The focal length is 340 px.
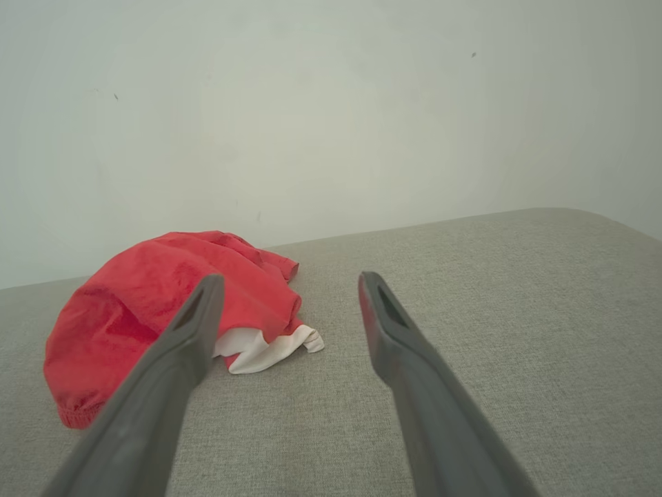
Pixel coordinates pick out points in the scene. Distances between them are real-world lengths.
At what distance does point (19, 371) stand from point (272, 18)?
56.3 centimetres

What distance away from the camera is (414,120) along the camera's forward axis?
0.589 meters

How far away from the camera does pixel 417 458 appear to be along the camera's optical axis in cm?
6.6

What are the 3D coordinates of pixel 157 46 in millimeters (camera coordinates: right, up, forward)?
(-274, 320, 534)

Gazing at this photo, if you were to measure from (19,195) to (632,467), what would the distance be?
2.972 ft

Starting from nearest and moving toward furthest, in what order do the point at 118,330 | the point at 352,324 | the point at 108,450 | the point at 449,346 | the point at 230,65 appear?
the point at 108,450, the point at 118,330, the point at 449,346, the point at 352,324, the point at 230,65

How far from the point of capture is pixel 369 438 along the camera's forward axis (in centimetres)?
19.4

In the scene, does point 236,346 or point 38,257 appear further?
point 38,257

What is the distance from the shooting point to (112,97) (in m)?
0.556

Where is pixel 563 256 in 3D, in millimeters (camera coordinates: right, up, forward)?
(234, -9, 356)

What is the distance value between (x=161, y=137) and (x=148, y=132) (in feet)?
0.077

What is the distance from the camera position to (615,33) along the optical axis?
550mm

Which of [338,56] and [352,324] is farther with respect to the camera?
[338,56]

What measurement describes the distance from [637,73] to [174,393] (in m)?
0.784

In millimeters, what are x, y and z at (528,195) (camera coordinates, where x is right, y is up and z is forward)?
(352, 94, 636)

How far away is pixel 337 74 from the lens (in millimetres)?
561

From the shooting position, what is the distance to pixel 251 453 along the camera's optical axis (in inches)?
7.61

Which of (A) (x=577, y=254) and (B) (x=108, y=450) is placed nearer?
(B) (x=108, y=450)

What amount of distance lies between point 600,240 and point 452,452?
16.93 inches

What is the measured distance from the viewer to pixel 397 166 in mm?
614

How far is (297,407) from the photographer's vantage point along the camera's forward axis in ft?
0.714

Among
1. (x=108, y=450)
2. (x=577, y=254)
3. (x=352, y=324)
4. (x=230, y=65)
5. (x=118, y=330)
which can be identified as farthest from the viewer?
(x=230, y=65)

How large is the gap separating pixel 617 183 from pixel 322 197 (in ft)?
1.710
